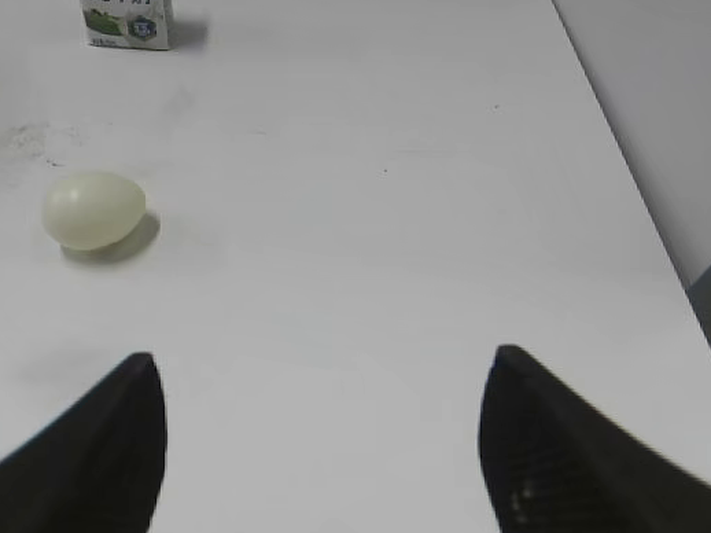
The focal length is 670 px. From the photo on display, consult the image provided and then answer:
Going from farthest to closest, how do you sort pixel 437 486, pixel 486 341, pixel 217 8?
pixel 217 8 → pixel 486 341 → pixel 437 486

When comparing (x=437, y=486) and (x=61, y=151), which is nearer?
(x=437, y=486)

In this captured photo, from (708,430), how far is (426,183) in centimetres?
22.3

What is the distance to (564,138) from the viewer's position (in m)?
0.500

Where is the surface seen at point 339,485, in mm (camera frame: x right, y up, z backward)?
(-8, -109, -336)

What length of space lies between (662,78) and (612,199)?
0.294 feet

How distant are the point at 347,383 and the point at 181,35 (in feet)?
1.165

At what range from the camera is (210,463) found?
0.342m

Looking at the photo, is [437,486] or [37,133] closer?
[437,486]

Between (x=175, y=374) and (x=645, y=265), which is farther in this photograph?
(x=645, y=265)

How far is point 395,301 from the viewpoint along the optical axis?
40.3 centimetres

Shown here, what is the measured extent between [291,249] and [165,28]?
0.782ft

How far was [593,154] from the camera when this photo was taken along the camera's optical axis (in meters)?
0.491

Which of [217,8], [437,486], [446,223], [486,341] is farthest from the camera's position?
[217,8]

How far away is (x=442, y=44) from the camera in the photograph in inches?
22.50

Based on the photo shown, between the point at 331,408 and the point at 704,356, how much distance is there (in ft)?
0.690

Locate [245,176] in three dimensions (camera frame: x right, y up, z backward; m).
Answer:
(-0.077, 0.062, -0.465)

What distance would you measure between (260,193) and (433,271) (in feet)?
0.428

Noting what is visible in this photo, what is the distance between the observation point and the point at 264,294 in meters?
0.403

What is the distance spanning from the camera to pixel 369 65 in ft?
1.797

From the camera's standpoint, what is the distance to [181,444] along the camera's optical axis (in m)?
0.348

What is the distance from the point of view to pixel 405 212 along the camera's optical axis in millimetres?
448

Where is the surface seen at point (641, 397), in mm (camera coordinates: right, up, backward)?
(153, -70, -368)
